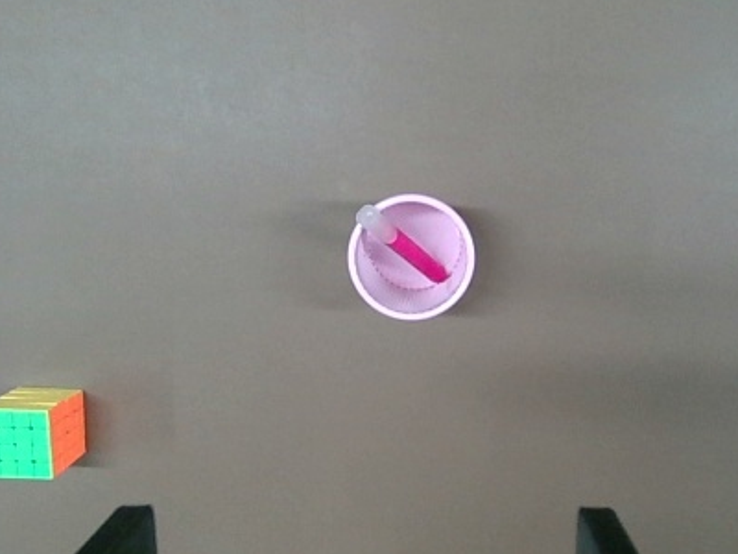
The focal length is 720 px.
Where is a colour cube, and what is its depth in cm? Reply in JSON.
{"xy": [32, 427], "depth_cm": 57.5}
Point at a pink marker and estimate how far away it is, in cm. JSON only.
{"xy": [373, 220], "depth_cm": 49.6}
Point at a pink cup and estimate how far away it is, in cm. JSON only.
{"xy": [393, 289], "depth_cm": 58.9}
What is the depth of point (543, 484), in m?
0.63
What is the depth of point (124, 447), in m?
0.64
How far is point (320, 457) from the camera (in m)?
0.64
